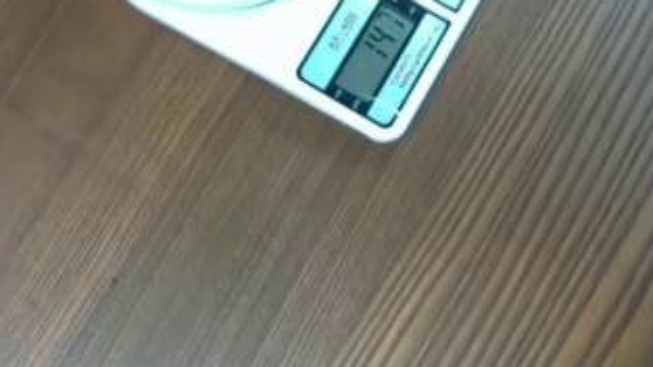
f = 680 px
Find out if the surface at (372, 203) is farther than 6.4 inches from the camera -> yes
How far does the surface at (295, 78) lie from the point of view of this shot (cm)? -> About 34.5 centimetres.
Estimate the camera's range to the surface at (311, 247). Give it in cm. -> I'd say 35.3 centimetres.
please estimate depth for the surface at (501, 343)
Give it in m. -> Depth: 0.336 metres.
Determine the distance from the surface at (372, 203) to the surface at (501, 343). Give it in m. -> Close to 0.098 metres.
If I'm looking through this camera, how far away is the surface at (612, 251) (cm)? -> About 33.9 centimetres.
